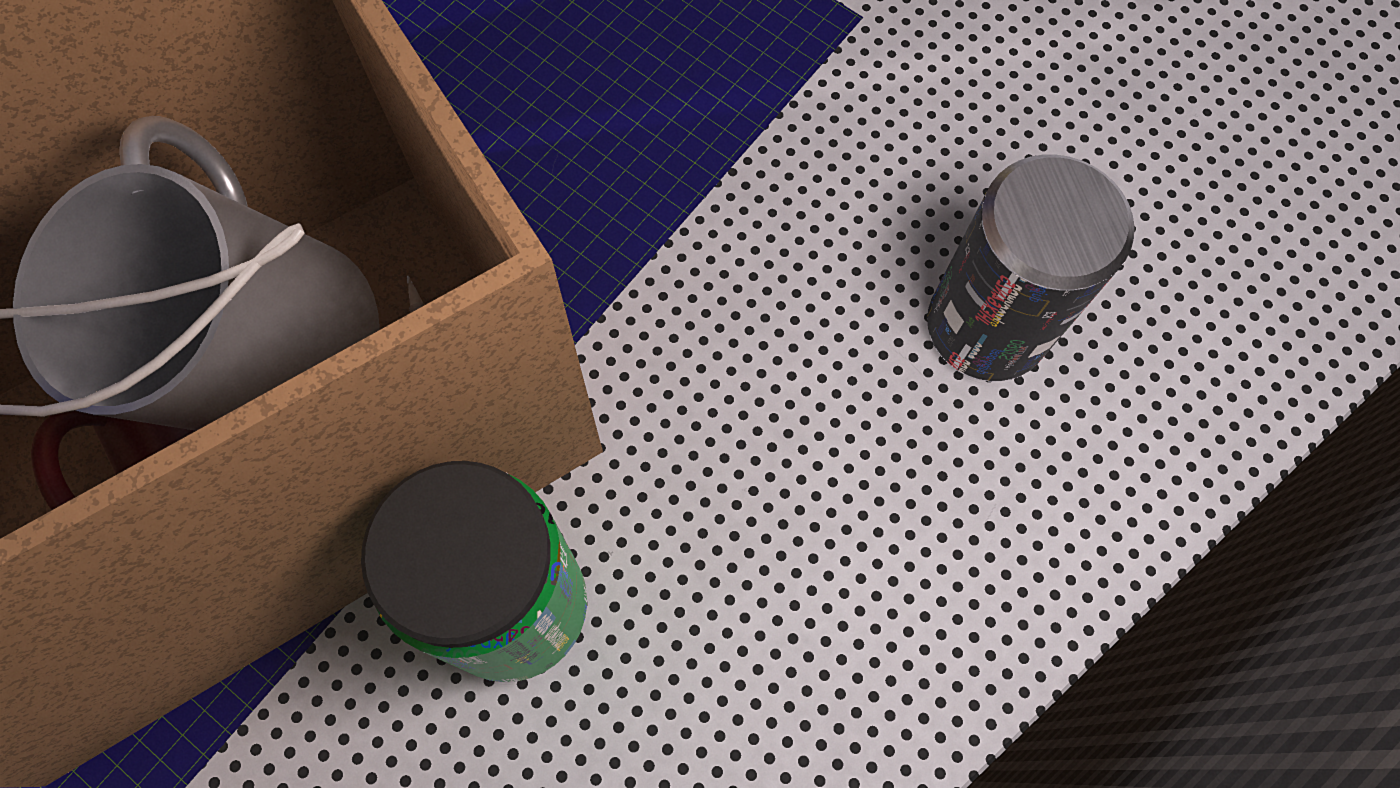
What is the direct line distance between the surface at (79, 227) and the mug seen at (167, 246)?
approx 4.1 cm
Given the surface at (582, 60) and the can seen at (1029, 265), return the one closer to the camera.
The can seen at (1029, 265) is the nearer one.
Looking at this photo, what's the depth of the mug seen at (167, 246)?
Maybe 44.0 cm.
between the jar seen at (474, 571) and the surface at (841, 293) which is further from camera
I'd go with the surface at (841, 293).
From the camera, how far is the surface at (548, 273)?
It's about 35.2 cm away.
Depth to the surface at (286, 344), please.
Estimated at 40.1 cm.
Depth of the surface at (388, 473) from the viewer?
41.6 cm.
